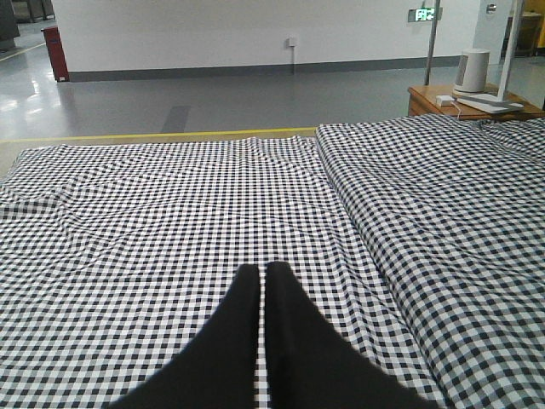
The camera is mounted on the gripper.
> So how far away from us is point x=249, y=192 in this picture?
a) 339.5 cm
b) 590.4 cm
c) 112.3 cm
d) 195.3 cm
c
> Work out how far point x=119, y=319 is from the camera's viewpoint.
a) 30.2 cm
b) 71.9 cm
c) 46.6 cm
b
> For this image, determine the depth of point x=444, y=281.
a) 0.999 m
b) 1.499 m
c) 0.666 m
c
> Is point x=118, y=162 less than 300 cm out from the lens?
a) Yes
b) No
a
